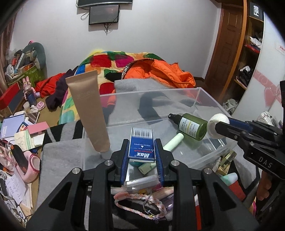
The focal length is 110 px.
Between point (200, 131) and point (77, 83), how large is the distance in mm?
197

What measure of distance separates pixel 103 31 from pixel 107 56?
88.3 cm

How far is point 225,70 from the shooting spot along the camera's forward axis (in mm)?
1474

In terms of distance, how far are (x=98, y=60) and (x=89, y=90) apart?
697 millimetres

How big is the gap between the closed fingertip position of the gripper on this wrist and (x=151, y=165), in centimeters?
5.3

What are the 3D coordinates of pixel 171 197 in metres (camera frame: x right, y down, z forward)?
(0.045, 0.126, 0.127)

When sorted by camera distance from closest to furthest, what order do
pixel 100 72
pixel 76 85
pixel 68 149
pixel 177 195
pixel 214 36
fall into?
1. pixel 177 195
2. pixel 76 85
3. pixel 68 149
4. pixel 100 72
5. pixel 214 36

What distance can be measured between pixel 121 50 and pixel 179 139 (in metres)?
1.630

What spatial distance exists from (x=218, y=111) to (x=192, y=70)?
223.9 cm

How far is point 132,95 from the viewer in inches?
8.16

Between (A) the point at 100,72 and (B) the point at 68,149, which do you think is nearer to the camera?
(B) the point at 68,149

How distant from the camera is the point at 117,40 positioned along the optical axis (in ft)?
4.217

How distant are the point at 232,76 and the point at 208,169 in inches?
57.12

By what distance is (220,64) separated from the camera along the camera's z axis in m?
1.569

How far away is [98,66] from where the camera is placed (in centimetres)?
63.5

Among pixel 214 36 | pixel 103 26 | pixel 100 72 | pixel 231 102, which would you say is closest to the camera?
pixel 100 72

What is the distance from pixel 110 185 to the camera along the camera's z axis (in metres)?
0.061

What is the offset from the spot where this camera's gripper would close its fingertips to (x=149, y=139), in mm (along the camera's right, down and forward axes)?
(8, -7, -10)

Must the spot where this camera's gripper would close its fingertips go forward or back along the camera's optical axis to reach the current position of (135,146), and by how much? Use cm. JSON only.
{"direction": "back", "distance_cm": 2.3}

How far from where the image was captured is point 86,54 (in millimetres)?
1268

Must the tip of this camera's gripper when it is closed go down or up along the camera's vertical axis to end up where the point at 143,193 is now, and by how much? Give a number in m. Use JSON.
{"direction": "down", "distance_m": 0.075}

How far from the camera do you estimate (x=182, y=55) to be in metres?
1.719

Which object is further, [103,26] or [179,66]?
[179,66]

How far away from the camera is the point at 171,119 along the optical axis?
254 mm

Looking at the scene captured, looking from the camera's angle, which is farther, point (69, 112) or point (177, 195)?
point (69, 112)

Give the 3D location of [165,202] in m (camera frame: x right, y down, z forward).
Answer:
(0.033, 0.130, 0.121)

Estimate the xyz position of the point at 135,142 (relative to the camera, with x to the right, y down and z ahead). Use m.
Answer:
(-0.008, 0.029, 0.113)
